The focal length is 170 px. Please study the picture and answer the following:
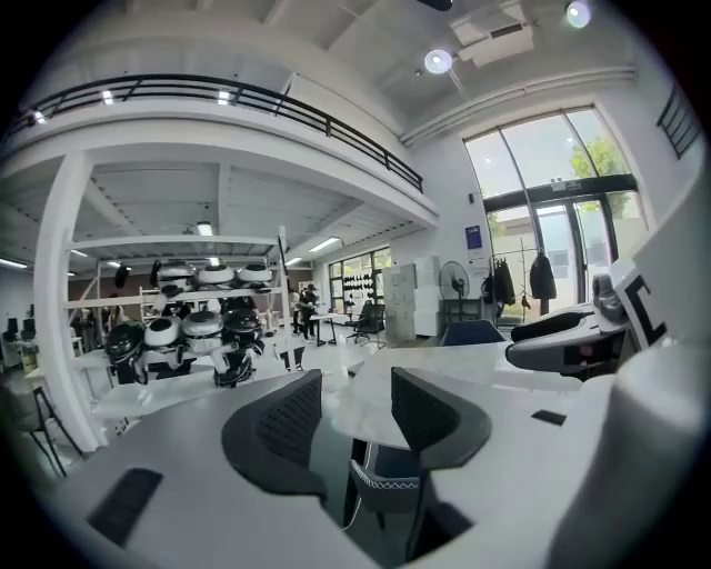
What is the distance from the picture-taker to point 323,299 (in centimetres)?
564.0

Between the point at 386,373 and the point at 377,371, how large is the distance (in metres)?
0.045

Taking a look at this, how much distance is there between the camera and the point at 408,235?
158.25 inches

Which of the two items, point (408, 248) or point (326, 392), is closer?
point (326, 392)

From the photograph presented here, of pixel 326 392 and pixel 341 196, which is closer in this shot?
pixel 326 392

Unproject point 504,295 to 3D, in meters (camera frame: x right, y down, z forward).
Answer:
(2.704, 0.140, 2.450)

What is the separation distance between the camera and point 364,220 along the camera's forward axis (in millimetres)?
3652

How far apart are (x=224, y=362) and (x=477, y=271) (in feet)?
13.177

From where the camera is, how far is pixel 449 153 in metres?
2.971

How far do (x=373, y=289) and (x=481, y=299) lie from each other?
120.09 inches

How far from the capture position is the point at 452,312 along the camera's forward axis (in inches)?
130.04

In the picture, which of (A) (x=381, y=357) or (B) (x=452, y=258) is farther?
(B) (x=452, y=258)

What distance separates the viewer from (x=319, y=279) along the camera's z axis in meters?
5.601

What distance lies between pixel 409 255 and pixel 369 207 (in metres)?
1.640

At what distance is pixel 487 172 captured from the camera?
2.588 metres

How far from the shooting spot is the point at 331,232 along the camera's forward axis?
417.0 cm

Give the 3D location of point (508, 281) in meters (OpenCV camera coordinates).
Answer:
(2.740, -0.100, 2.402)
